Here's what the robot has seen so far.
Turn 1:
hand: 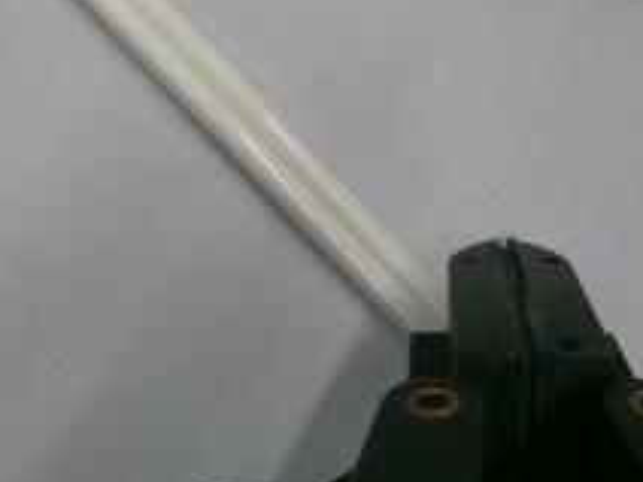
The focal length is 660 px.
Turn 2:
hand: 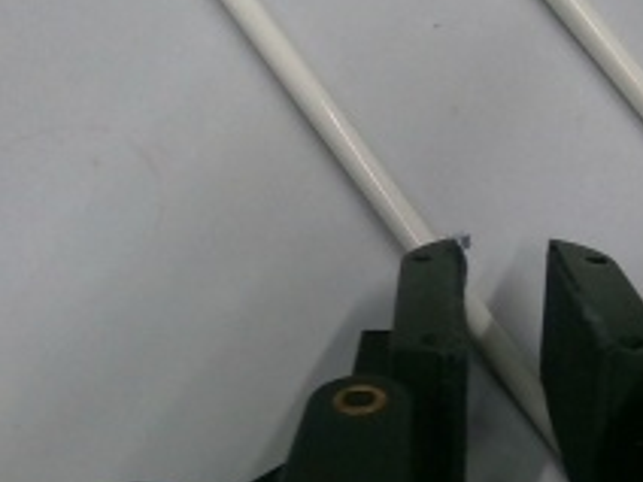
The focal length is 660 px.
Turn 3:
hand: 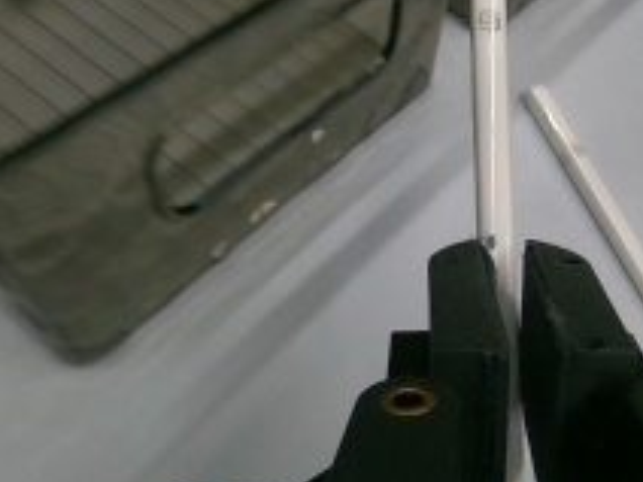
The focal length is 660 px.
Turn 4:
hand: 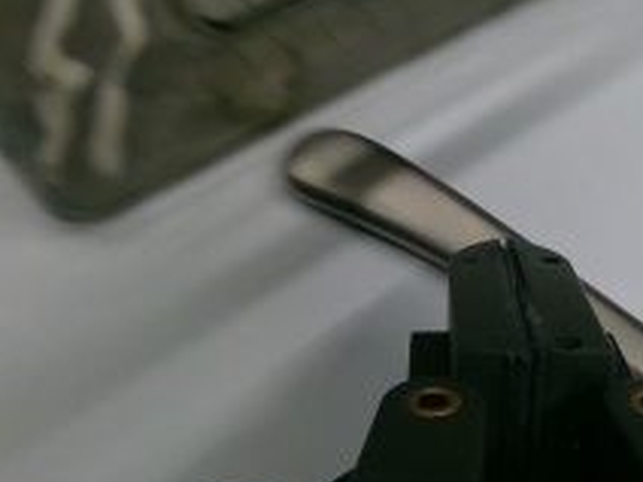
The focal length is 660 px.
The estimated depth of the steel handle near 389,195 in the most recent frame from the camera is 13.6 cm.
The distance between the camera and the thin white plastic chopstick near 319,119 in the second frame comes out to 13.5 cm.
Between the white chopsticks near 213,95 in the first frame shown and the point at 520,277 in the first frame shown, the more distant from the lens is the white chopsticks near 213,95 in the first frame shown.
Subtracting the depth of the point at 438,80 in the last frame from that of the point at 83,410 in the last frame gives -3.2 cm.
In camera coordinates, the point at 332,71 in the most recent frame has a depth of 14.6 cm.
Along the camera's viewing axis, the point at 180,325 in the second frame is 12.1 cm out.
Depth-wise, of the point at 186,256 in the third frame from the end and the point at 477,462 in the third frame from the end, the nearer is the point at 477,462 in the third frame from the end.
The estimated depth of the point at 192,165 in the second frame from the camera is 13.5 cm.
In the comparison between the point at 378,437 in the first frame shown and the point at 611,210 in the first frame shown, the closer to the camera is the point at 378,437 in the first frame shown.
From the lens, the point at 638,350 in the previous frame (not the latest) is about 7.2 cm away.
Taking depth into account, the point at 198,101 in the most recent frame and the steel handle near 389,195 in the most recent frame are 4.1 cm apart.
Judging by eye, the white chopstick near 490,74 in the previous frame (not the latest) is 11.9 cm from the camera.
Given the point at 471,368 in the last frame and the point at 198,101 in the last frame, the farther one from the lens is the point at 198,101 in the last frame.
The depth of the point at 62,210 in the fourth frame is 13.9 cm.
